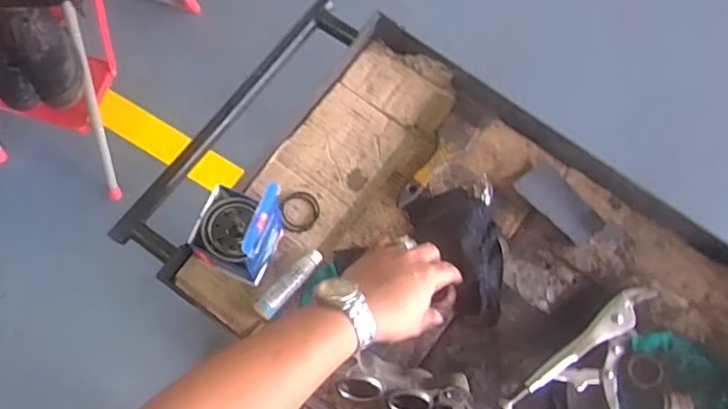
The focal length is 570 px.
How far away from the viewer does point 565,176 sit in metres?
0.772

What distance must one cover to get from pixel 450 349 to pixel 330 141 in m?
0.311

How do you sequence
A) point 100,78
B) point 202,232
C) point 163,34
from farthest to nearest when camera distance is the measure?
point 163,34 → point 100,78 → point 202,232

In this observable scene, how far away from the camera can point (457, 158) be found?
76.4 centimetres

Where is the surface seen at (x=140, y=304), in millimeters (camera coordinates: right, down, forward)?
(-585, 263, 1436)

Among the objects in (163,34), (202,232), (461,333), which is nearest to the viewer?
(202,232)

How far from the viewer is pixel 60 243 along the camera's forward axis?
146.2cm

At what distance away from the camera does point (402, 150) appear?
767mm

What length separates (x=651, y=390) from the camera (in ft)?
2.117

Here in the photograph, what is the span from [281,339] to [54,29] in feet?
3.230

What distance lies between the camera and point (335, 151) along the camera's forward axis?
0.761 m

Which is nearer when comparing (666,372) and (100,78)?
(666,372)

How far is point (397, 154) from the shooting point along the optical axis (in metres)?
0.765

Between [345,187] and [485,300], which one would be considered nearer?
[485,300]

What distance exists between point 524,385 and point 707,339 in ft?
0.765

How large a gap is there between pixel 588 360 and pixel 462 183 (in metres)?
0.264

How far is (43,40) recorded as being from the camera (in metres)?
1.119

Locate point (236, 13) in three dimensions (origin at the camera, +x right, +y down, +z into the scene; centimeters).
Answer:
(-38.6, -57.1, 174.1)

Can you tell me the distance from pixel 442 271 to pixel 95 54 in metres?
1.171

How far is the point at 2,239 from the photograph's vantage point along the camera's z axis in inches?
57.79

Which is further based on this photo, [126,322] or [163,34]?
[163,34]

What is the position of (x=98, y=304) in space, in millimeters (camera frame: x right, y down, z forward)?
(-705, 266, 1446)

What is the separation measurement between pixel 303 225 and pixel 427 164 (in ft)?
0.589
